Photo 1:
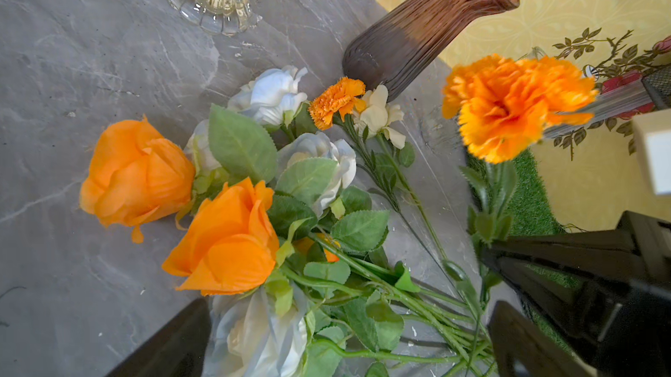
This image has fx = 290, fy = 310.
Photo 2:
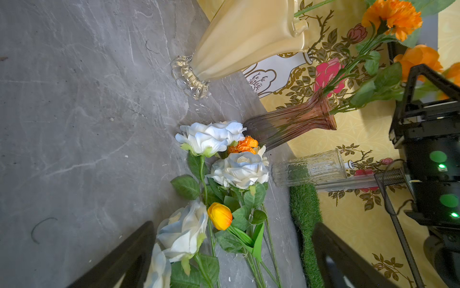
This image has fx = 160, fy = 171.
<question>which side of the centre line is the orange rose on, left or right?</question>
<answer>right</answer>
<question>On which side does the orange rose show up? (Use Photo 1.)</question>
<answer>left</answer>
